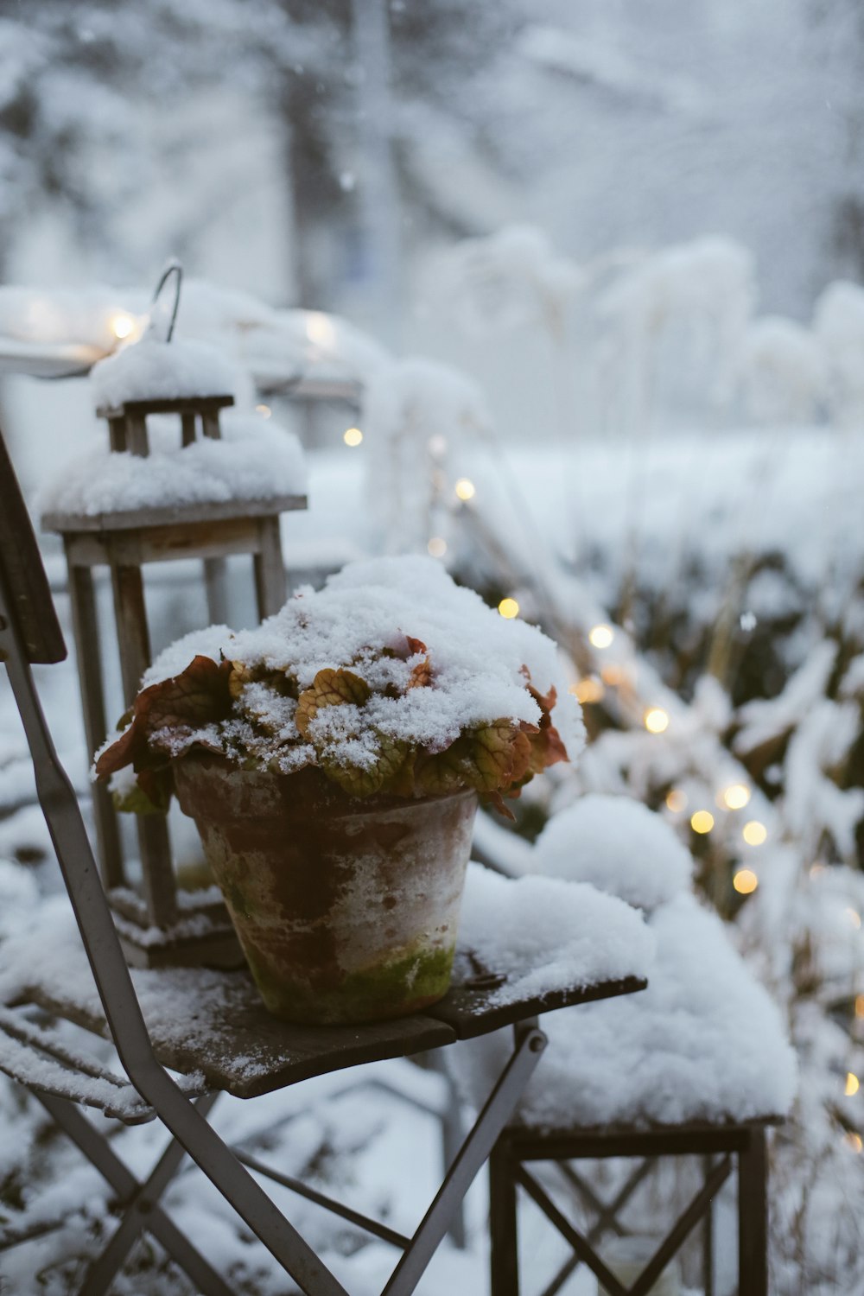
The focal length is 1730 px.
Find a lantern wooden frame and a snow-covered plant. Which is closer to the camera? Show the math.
Lantern wooden frame: at (127, 559), depth ≈ 121.9 cm
Snow-covered plant: at (359, 694), depth ≈ 105.6 cm
Comparison: 105.6 < 121.9
Closer to the camera: snow-covered plant
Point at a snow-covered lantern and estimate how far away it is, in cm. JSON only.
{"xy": [166, 525], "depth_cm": 123.1}
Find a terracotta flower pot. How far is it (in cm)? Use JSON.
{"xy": [333, 886], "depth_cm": 107.2}
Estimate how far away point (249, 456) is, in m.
1.25
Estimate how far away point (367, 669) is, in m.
1.07
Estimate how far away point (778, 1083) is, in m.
1.25
